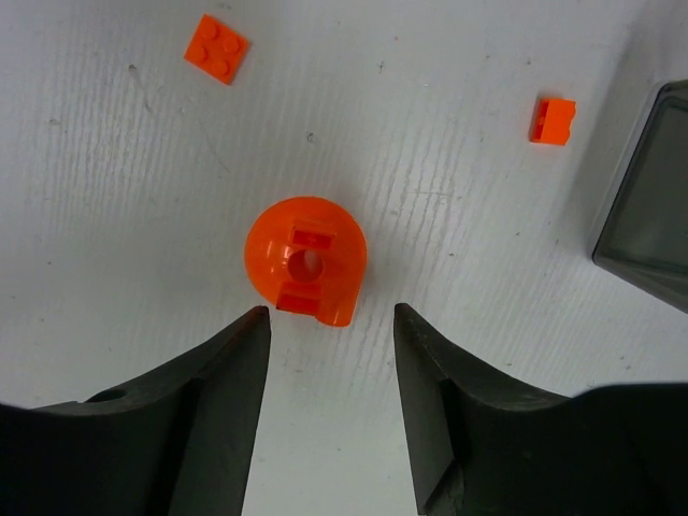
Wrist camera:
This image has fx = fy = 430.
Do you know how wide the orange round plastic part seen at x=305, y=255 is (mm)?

47

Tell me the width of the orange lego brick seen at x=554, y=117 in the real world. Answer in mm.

13

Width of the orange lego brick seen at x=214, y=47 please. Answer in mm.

17

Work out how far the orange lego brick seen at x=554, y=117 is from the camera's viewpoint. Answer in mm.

153

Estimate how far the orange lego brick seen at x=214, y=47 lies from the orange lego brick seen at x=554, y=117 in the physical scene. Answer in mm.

122

